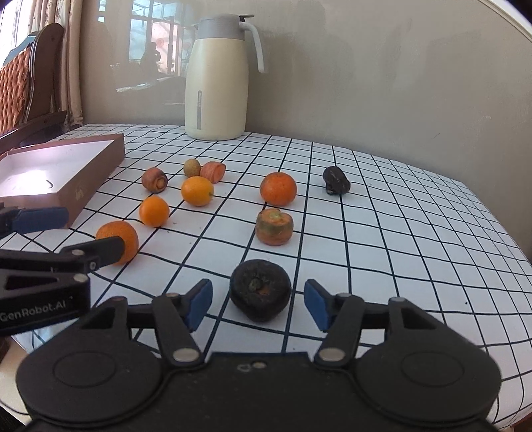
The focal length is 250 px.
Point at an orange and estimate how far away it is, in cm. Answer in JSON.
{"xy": [196, 189], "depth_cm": 25.8}
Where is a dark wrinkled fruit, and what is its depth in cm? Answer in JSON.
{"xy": [336, 183], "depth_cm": 30.8}
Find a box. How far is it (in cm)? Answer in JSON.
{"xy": [63, 173], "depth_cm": 31.8}
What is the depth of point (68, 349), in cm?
4.6
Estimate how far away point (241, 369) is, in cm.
5.2
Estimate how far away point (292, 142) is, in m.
0.516
